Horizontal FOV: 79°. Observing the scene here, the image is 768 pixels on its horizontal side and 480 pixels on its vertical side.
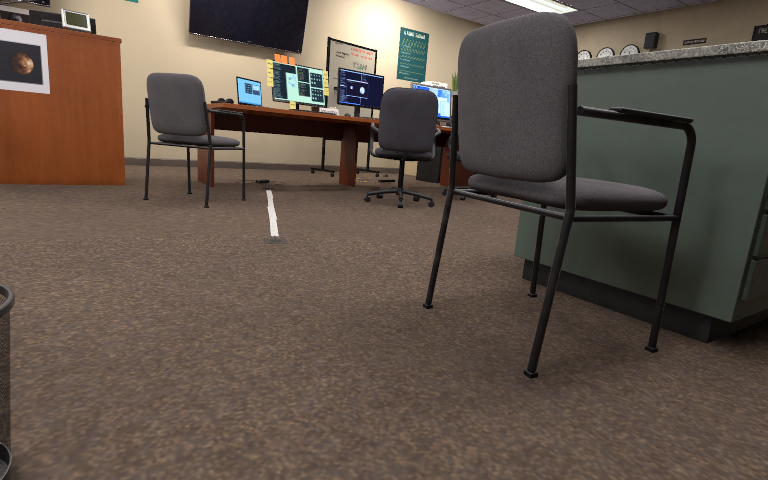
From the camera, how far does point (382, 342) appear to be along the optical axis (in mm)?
1283

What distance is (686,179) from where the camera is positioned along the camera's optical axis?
4.107 feet

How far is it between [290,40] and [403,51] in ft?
6.683

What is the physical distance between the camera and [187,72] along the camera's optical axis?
231.63 inches

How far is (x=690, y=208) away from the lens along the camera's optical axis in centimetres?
144.4

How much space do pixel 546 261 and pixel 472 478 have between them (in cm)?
125.7

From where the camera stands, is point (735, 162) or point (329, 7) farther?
point (329, 7)

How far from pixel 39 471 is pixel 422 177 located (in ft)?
20.998

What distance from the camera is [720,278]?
4.554 ft

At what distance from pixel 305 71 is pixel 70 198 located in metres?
2.419

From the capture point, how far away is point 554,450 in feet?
2.873

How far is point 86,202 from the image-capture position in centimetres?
301.6

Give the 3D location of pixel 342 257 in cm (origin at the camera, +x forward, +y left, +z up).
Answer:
(215.5, 19.3, -8.1)

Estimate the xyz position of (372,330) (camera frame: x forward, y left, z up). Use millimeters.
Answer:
(1359, 34, -265)

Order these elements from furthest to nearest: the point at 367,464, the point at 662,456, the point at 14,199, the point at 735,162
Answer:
the point at 14,199 > the point at 735,162 > the point at 662,456 > the point at 367,464

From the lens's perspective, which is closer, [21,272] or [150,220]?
[21,272]

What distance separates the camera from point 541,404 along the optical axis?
1.032 metres

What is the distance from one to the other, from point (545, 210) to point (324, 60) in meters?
6.392

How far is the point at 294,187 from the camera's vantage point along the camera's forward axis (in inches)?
188.24

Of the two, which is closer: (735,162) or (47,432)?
(47,432)

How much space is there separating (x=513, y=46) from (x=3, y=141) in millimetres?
3891

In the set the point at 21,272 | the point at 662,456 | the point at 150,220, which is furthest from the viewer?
the point at 150,220

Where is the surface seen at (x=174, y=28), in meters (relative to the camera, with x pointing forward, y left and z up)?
(5.698, 2.571, 2.595)
